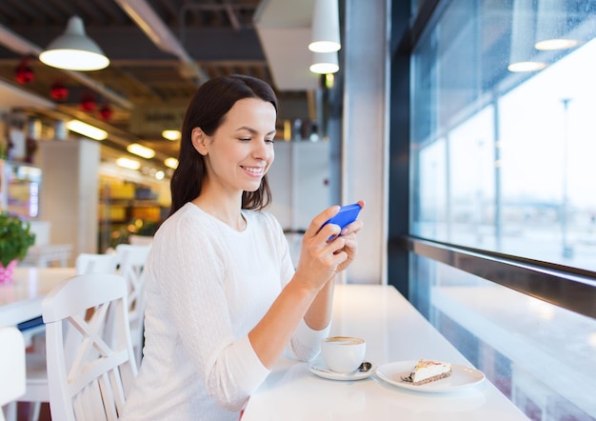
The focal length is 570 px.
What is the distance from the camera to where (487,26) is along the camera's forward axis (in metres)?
1.88

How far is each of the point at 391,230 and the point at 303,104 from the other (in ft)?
23.0

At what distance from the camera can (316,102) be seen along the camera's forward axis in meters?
8.16

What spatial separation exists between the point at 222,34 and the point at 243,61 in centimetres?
38

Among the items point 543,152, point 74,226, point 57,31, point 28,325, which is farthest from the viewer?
point 74,226

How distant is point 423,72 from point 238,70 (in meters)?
5.82

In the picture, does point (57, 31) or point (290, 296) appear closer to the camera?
point (290, 296)

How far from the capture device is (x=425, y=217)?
121 inches

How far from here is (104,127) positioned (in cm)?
1220

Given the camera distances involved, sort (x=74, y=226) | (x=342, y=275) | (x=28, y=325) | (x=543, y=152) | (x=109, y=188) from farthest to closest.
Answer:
1. (x=109, y=188)
2. (x=74, y=226)
3. (x=342, y=275)
4. (x=28, y=325)
5. (x=543, y=152)

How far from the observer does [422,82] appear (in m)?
3.18

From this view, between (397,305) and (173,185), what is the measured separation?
1244 mm

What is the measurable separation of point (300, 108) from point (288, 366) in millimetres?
8954

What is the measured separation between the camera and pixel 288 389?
1178mm

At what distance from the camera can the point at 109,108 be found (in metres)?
8.36

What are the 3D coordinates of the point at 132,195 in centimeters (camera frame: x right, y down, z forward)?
(-338, -30, 1162)

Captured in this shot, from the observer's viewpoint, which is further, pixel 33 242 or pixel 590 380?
pixel 33 242

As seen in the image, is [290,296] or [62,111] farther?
[62,111]

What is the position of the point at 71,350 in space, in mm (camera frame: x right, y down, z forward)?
(-919, 567, 2311)

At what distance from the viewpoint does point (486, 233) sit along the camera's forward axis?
1.85 metres

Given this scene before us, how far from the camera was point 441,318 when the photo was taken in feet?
8.21

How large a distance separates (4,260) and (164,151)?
1152 centimetres

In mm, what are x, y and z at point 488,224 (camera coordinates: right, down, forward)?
(612, 44, 1823)
